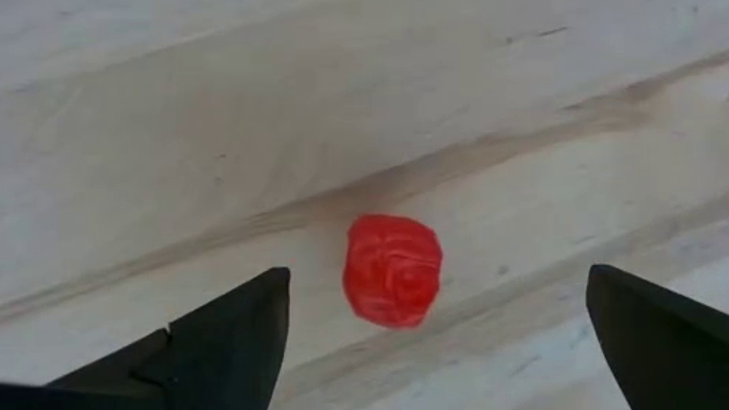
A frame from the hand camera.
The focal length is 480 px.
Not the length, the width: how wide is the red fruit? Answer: 0.9 inches
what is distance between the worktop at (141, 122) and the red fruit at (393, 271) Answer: 2.9 inches
